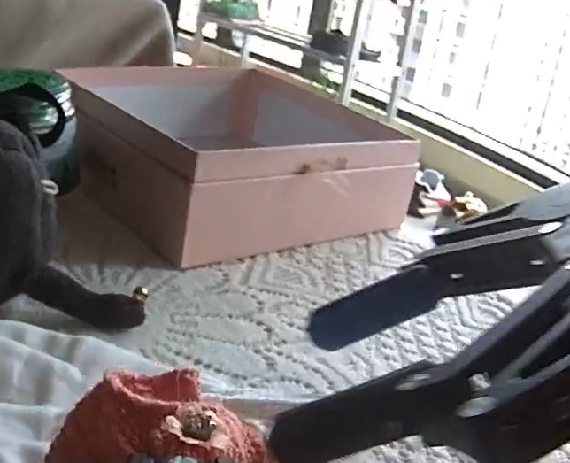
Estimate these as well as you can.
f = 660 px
point column 337, row 295 rearward offset from point column 199, row 356: 8 cm
sensor-to-point column 301, row 95 distance: 54 cm
point column 352, row 214–point column 301, row 95 distance: 15 cm
point column 336, row 9 depth: 275 cm
